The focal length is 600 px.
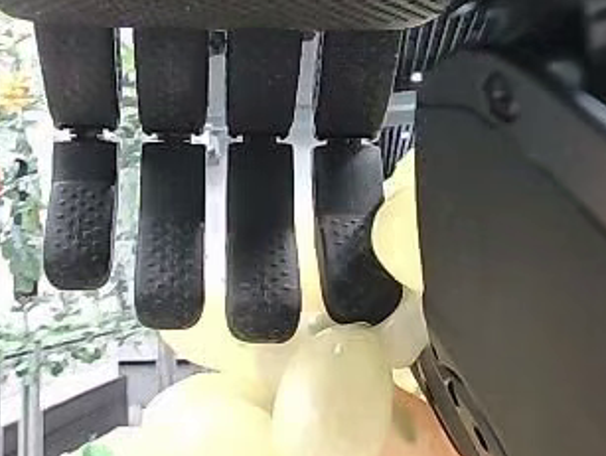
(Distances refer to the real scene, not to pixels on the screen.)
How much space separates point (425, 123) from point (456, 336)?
0.032 metres

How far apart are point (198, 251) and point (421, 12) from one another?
7.1 cm

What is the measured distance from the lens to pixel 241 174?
0.129 meters

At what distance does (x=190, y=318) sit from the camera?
127 mm

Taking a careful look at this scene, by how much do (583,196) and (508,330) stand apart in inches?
0.95

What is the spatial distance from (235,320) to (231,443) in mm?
23

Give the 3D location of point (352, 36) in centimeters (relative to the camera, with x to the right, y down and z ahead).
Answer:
(0.9, -3.7, 11.8)

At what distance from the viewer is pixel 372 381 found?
11.5 centimetres

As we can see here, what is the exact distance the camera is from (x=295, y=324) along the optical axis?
0.403ft

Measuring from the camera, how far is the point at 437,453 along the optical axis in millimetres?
123

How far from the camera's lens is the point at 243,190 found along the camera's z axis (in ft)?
0.420

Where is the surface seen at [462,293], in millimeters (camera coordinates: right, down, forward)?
(21, 9, 87)

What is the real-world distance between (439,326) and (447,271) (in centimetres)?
1.2

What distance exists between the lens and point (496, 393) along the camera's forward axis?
0.088 m

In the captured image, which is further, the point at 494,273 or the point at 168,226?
the point at 168,226

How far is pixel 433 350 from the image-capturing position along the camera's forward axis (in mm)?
110

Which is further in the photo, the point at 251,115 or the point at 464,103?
the point at 251,115

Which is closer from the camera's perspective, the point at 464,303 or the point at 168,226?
the point at 464,303

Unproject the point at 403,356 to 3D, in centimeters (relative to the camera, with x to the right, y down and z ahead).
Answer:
(1.8, 2.4, 11.8)

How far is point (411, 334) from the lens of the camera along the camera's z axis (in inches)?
4.64
